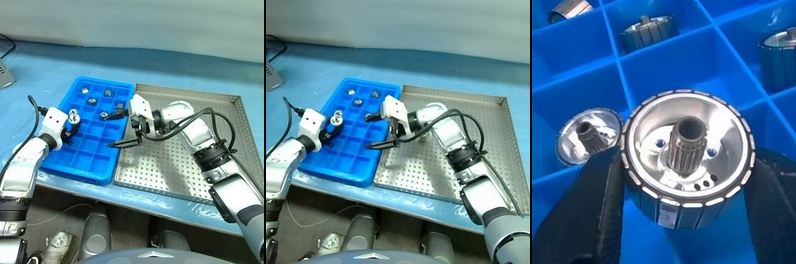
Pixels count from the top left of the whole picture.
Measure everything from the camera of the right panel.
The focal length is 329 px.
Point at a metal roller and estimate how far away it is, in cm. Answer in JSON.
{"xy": [687, 155], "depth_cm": 9.3}
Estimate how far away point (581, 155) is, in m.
0.151
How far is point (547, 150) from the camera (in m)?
0.163
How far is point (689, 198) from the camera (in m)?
0.089
